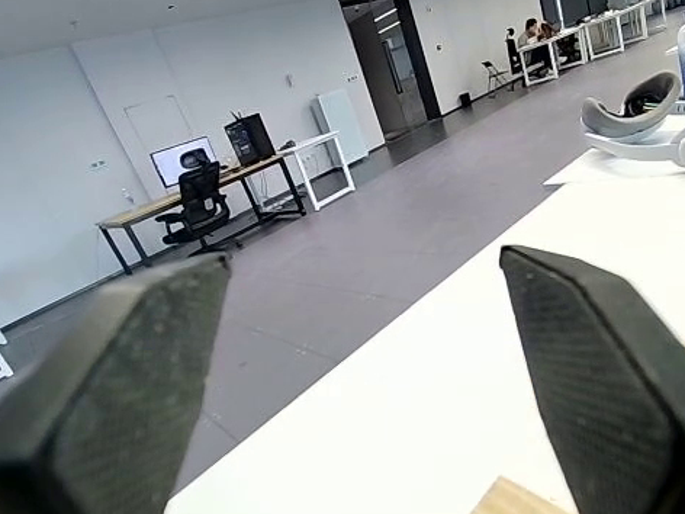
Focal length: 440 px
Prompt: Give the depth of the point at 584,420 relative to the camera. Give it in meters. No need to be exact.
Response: Approximately 0.07 meters.

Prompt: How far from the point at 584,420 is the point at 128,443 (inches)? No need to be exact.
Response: About 3 inches apart.

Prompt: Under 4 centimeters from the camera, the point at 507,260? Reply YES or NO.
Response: NO.

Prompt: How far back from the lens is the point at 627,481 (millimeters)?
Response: That's 60 millimeters.

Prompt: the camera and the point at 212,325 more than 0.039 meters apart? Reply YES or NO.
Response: YES.

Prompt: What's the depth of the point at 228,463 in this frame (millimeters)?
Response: That's 421 millimeters.

